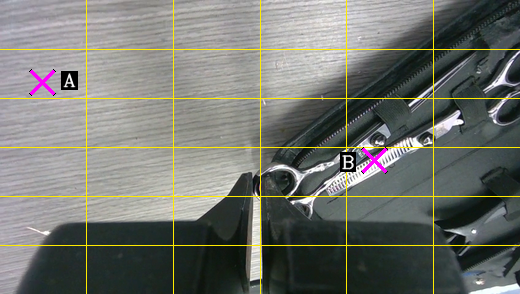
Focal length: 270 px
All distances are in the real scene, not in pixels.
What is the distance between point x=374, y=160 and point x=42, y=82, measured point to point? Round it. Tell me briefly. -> Estimated: 0.19 meters.
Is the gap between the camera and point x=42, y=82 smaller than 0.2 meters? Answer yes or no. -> yes
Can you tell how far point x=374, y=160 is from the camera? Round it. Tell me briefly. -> Roughly 0.17 meters from the viewpoint.
